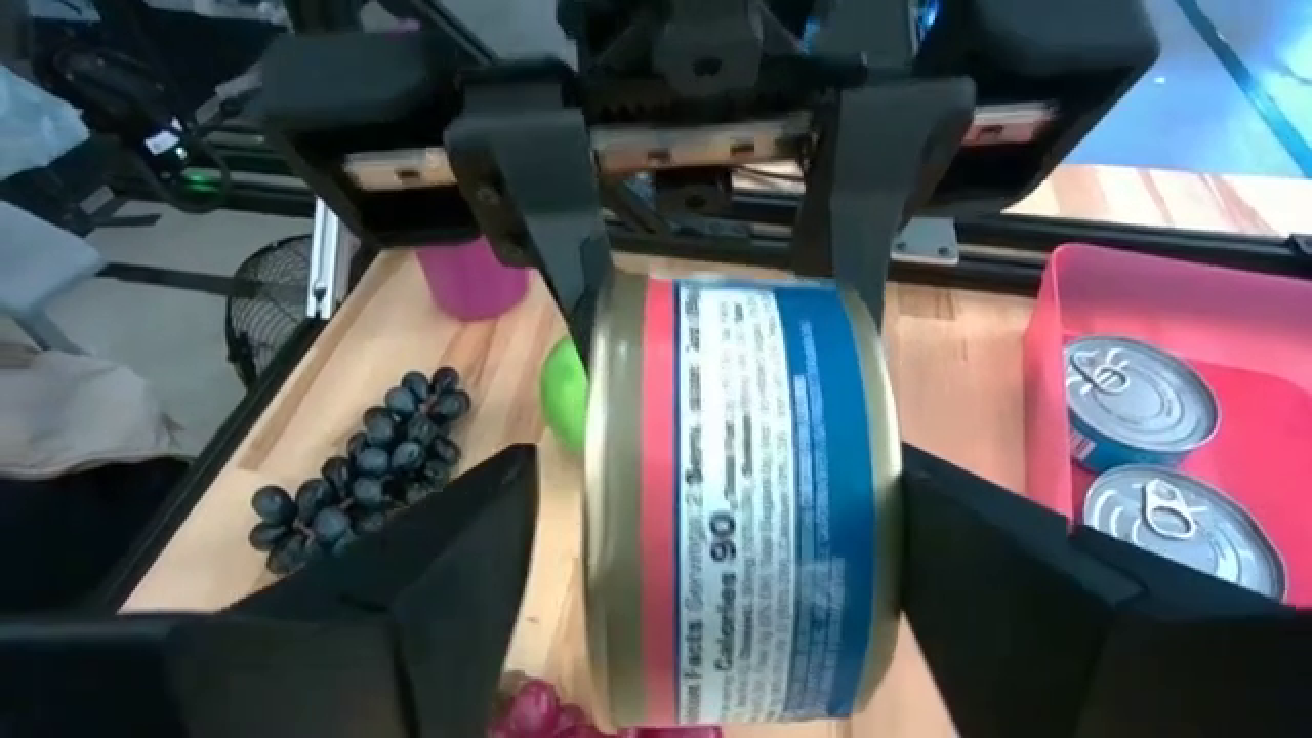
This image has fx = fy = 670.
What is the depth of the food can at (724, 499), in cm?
9.4
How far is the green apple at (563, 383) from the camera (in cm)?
37.4
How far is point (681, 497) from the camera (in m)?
0.090
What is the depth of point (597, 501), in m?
0.092
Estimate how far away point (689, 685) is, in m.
0.096
